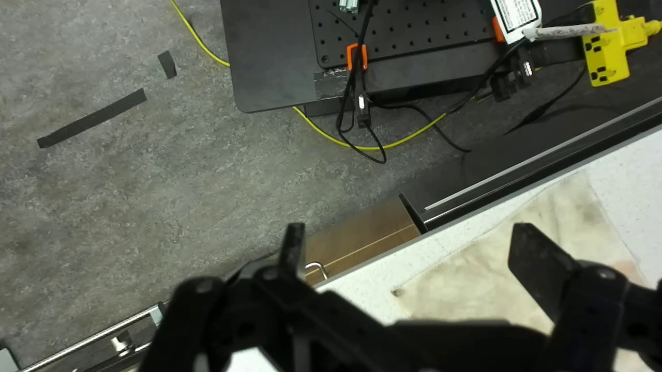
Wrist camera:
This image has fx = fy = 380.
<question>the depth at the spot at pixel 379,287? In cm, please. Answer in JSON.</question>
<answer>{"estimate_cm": 52.9}</answer>
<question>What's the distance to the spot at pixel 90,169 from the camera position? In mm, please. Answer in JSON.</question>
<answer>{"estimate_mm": 1610}</answer>
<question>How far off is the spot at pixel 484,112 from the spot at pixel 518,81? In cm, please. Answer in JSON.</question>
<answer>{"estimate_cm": 87.7}</answer>
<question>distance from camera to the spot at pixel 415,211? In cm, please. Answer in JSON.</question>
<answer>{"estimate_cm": 75.2}</answer>
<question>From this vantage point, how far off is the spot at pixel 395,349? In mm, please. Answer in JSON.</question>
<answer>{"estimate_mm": 76}</answer>
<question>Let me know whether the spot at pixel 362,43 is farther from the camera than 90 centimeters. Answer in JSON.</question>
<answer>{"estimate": false}</answer>
